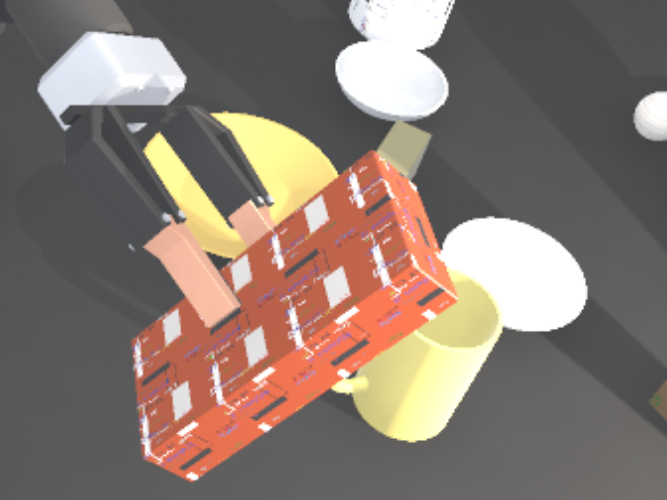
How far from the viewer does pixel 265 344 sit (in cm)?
55.0

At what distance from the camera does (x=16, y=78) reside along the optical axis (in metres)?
0.912

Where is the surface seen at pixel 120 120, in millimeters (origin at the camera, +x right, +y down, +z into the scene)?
(-105, -64, 548)

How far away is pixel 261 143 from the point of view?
0.911m

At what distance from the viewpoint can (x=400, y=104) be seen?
1.003 meters

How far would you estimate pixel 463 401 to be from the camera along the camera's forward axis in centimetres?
80.0

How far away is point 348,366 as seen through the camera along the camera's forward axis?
0.549m

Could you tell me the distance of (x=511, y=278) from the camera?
88.9cm

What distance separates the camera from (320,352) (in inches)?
21.19

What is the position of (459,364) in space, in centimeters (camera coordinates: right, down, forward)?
(7.7, 7.1, 70.3)

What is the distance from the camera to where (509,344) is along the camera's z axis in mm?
848
